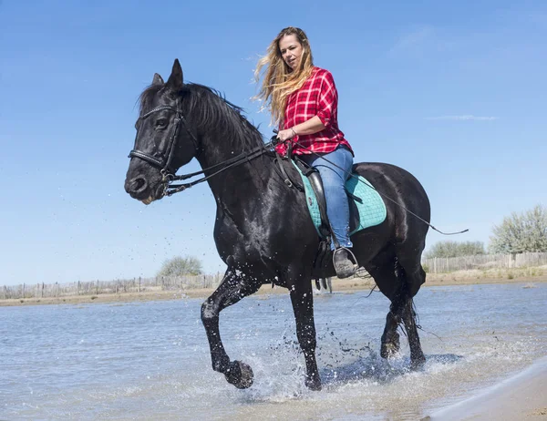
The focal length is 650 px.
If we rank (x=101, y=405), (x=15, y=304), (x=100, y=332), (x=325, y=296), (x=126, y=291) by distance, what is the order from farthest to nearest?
(x=126, y=291), (x=15, y=304), (x=325, y=296), (x=100, y=332), (x=101, y=405)

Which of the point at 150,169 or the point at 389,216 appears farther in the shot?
the point at 389,216

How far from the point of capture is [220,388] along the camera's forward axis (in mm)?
7152

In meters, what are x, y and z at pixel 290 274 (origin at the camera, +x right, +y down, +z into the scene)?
(0.16, 0.60, 6.00)

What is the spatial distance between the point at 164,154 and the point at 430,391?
327cm

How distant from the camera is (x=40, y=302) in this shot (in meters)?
43.7

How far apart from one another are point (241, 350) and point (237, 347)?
361 mm

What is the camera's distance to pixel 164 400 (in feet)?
21.9

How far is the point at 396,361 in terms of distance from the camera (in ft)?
26.2

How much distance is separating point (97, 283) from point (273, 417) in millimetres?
49882

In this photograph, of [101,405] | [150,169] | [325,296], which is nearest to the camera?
[150,169]

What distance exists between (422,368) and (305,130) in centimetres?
321

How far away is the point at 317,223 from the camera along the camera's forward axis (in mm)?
6234

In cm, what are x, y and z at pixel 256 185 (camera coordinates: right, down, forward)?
(-16, -23, 605)

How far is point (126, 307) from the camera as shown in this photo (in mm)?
29203

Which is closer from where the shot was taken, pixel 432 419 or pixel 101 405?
pixel 432 419

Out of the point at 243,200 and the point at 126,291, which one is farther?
the point at 126,291

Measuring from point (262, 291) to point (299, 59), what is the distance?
30286 mm

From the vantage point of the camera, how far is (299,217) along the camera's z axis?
6121 mm

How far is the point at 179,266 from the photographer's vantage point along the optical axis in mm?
59094

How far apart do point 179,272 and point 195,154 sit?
173 ft

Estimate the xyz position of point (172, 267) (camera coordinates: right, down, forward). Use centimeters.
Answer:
(-919, 520, 5900)

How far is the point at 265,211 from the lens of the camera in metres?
5.94
